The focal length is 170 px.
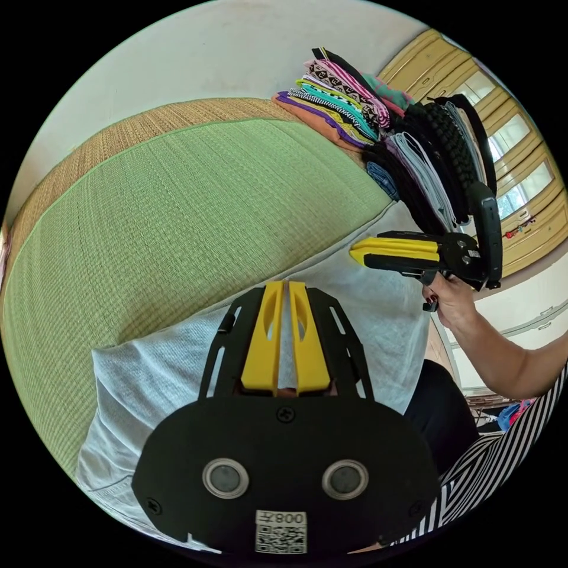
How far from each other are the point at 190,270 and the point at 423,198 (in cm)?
53.2

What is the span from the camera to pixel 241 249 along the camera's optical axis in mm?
166

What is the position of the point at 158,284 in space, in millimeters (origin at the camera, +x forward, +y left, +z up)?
(127, 118, 5)

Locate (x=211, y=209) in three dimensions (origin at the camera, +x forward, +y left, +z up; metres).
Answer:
(0.166, 0.086, 0.091)

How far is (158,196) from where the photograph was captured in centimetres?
14.5

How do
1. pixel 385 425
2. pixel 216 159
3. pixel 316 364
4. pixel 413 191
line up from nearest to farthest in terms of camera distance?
pixel 385 425 → pixel 316 364 → pixel 216 159 → pixel 413 191

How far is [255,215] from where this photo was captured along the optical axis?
18.6 cm

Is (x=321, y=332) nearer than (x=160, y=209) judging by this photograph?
Yes

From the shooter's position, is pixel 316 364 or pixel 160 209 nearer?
pixel 316 364

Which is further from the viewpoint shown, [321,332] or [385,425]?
[321,332]

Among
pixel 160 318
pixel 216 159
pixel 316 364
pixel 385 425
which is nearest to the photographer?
pixel 385 425

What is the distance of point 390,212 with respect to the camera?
312 mm

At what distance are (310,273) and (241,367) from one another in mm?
140

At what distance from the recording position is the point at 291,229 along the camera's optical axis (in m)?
0.20

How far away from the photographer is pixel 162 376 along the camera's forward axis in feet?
0.31

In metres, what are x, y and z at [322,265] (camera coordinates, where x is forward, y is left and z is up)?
(0.192, -0.042, 0.029)

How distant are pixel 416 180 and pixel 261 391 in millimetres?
538

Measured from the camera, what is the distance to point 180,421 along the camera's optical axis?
1.59 inches

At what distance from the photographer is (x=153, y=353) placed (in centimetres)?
9.5

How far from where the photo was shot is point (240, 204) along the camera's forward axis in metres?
0.18

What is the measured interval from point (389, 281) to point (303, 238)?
139 mm

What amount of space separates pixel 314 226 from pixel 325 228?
0.02 m

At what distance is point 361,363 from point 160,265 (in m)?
0.18
